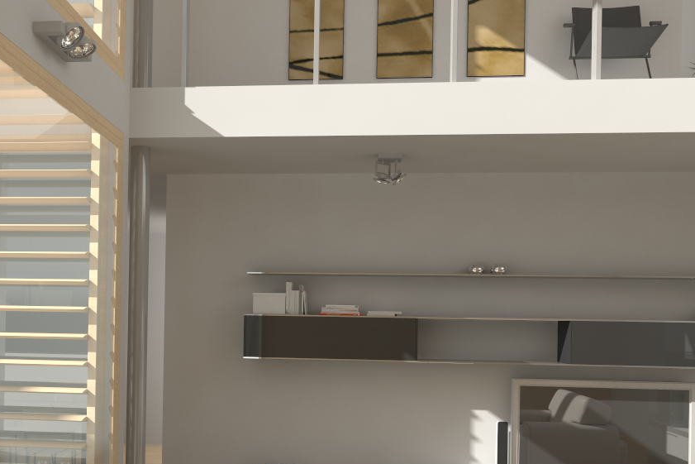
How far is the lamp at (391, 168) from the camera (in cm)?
475.1
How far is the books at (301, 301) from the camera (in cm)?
524.1
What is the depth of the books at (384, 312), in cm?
516.7
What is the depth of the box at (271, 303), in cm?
524.2
